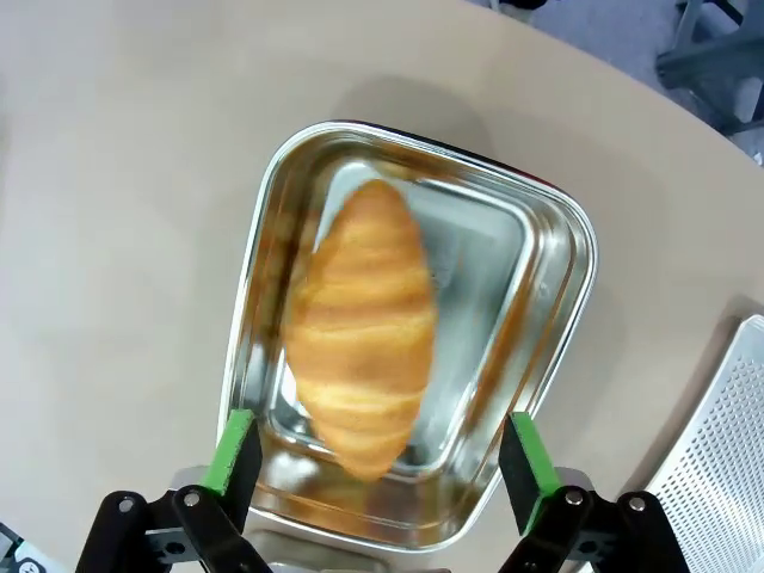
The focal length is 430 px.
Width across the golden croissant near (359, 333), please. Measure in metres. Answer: 0.061 metres
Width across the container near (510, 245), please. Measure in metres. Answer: 0.127 metres
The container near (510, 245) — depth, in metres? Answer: 0.197 metres
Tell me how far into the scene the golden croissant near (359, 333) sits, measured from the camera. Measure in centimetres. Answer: 17.0 centimetres
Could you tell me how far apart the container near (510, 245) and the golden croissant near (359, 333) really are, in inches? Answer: 3.3 inches
